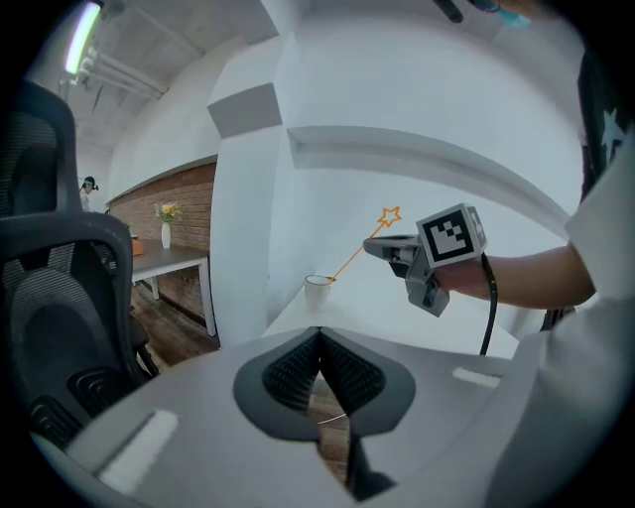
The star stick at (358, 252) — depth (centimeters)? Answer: 75.3
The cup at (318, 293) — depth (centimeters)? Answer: 40.4
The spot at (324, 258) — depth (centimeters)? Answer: 79.5
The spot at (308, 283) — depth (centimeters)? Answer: 40.8
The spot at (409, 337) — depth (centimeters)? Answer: 31.7
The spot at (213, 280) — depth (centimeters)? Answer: 77.1
